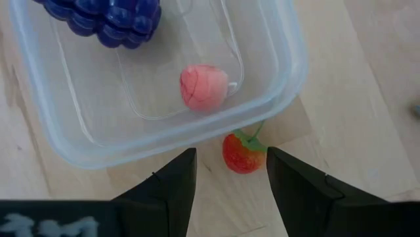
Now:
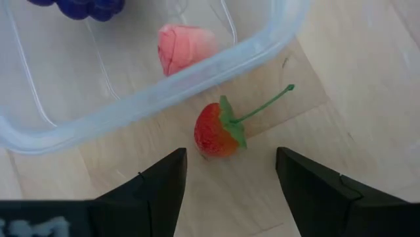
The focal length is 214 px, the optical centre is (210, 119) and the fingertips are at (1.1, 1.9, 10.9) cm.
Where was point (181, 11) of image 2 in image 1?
[198, 46]
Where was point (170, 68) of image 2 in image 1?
[190, 100]
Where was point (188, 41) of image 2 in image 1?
[207, 82]
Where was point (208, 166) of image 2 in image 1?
[211, 176]
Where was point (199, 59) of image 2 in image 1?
[215, 98]
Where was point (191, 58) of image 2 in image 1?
[209, 95]
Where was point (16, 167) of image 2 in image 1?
[43, 166]
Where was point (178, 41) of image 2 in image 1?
[199, 81]
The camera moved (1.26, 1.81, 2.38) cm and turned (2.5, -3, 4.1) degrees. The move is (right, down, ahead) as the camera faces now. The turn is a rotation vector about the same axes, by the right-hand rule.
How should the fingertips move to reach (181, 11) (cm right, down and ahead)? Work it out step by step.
Match in image 1: (198, 46)
Lens distortion: small
Without the rotation = (198, 46) rotated by (-2.5, 3, -4.1) degrees = (205, 57)
Shift in y = 57 - 11 = 46 px
Pixels from centre = 57 - 119 = -62 px
Depth = (focal length * move down - pixels from centre * move ahead) / shift = (214 * 1.81 - (-62) * 2.38) / 46 = (387.34 - (-147.56)) / 46 = 534.9 / 46 = 11.6 cm
Right of the camera = (x - centre x) * depth / focal length = (181 - 210) * 11.6 / 214 = -1.6 cm
Down from the camera = (y - centre y) * depth / focal length = (11 - 119) * 11.6 / 214 = -5.9 cm
Offset = (right, down, depth) - fingertips = (-1.6, -5.9, 11.6) - (1.1, 1.9, 10.9) = (-2.7, -7.8, 0.7) cm
Would the fingertips close on that exact spot? no
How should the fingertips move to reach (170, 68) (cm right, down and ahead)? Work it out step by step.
Match in image 1: (190, 100)
Lens distortion: small
Without the rotation = (190, 100) rotated by (-2.5, 3, -4.1) degrees = (200, 110)
Shift in y = 110 - 68 = 42 px
Pixels from centre = 110 - 119 = -9 px
Depth = (focal length * move down - pixels from centre * move ahead) / shift = (214 * 1.81 - (-9) * 2.38) / 42 = (387.34 - (-21.42)) / 42 = 408.76 / 42 = 9.7 cm
Right of the camera = (x - centre x) * depth / focal length = (170 - 210) * 9.7 / 214 = -1.8 cm
Down from the camera = (y - centre y) * depth / focal length = (68 - 119) * 9.7 / 214 = -2.3 cm
Offset = (right, down, depth) - fingertips = (-1.8, -2.3, 9.7) - (1.1, 1.9, 10.9) = (-2.9, -4.2, -1.2) cm
Would the fingertips close on that exact spot? no
